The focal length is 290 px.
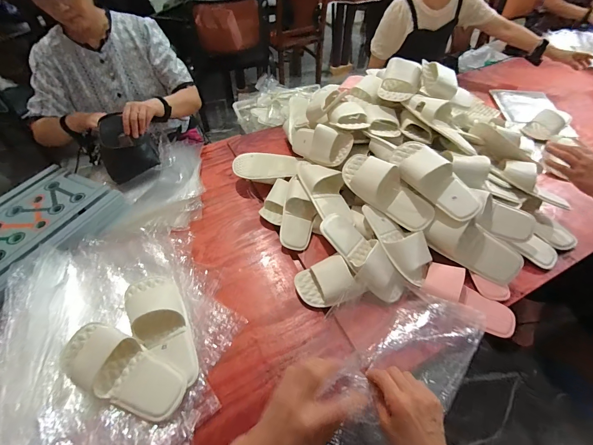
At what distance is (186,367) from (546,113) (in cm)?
128.6

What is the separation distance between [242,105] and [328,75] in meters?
1.241

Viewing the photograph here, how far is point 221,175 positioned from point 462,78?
3.978ft

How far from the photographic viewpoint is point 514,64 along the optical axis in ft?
4.117

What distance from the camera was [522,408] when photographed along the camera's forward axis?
901mm

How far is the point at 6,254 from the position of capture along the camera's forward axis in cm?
66.6

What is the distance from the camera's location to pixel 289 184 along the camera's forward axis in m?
0.794

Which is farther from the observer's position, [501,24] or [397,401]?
[501,24]

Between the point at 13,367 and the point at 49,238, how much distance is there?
12.88 inches

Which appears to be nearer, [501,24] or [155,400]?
[155,400]

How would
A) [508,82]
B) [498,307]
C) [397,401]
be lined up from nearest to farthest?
[397,401] → [498,307] → [508,82]

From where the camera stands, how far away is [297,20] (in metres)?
1.764

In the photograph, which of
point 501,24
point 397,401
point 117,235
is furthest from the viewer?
point 501,24

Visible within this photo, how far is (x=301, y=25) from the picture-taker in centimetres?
180.2

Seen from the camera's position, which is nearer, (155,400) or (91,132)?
(155,400)

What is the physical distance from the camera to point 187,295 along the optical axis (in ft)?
2.137

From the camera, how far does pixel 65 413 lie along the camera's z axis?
486 mm

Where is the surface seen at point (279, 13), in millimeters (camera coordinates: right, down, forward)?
(-96, -1203, 1690)

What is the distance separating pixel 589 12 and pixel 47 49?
2.194m

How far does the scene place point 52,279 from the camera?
1.969ft

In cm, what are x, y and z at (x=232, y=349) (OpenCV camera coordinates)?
(-12.9, 25.9, 59.6)

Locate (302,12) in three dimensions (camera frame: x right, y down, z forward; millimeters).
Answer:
(34, -1247, 1745)

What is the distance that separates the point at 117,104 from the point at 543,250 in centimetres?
134.4
